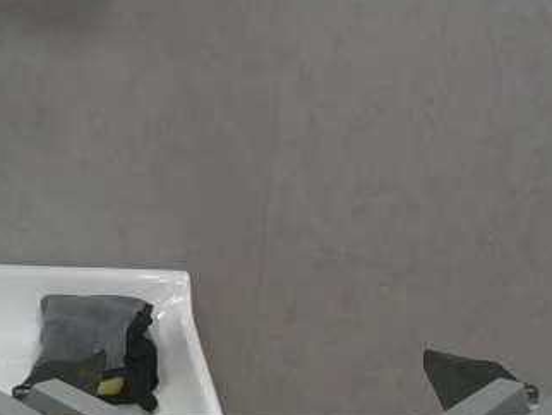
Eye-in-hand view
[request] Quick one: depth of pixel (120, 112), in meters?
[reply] 0.686 meters.
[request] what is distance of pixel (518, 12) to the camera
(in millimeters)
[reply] 768 millimeters.
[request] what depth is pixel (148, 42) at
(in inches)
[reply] 26.7 inches.
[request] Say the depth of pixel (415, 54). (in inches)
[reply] 29.6 inches.
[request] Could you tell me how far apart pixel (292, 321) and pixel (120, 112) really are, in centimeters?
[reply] 31.3 centimeters.
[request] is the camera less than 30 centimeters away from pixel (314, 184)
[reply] No.
